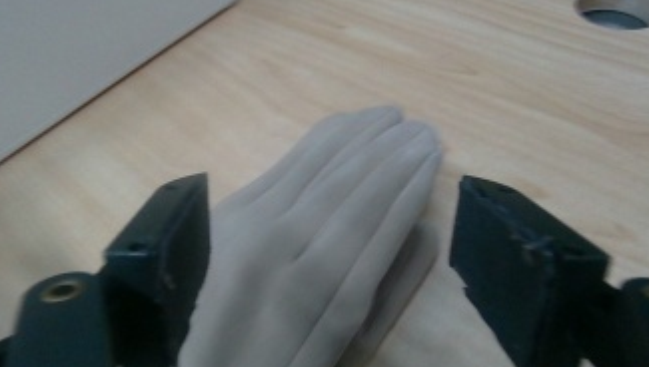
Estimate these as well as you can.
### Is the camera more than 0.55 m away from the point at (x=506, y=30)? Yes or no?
No.

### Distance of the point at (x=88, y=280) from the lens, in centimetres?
7 cm, roughly.

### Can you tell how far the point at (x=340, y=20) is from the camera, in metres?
Close to 0.31 m.

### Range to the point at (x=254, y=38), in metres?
It's 0.31 m away.

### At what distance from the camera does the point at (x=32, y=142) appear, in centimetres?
Around 27 cm.

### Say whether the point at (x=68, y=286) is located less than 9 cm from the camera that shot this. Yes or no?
Yes.

